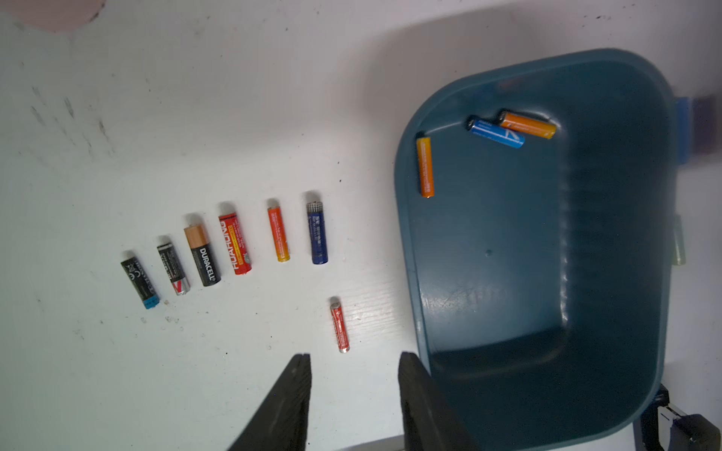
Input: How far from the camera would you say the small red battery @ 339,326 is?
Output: 22 cm
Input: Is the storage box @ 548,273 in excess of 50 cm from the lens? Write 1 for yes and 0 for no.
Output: 0
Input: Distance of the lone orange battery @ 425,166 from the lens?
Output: 19 cm
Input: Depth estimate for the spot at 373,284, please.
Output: 22 cm
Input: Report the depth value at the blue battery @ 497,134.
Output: 19 cm
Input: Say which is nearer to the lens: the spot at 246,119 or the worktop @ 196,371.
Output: the spot at 246,119
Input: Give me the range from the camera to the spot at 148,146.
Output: 20 cm
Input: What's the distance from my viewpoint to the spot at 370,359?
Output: 24 cm
